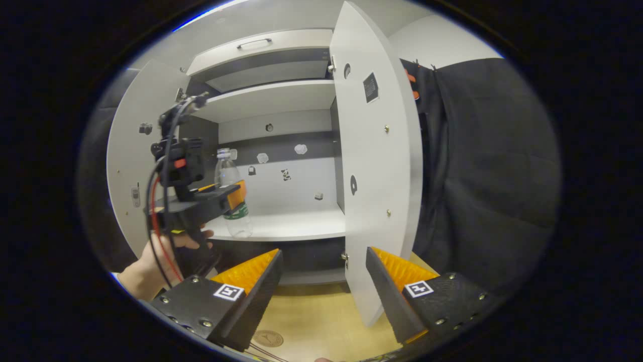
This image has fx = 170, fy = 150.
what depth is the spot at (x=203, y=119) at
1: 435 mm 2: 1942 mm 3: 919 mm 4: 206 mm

1

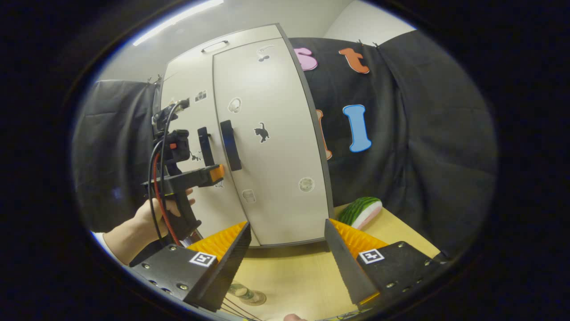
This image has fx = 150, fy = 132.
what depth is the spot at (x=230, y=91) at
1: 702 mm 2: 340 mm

2

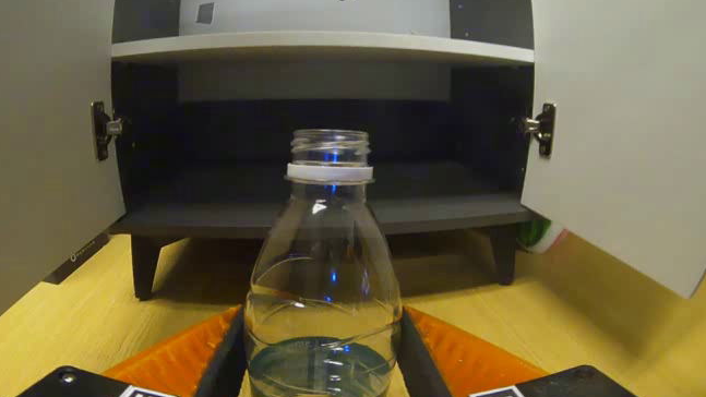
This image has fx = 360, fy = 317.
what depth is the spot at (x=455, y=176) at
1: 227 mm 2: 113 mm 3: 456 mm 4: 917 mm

3

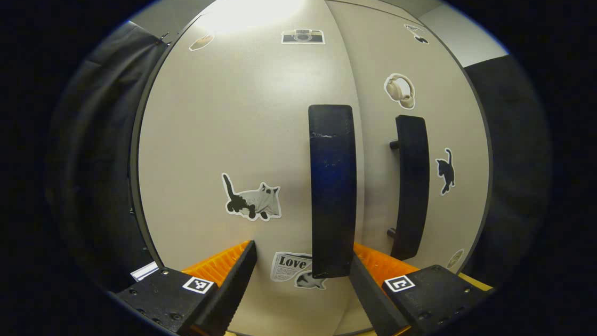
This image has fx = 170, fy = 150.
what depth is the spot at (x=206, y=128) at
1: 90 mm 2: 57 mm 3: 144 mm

3

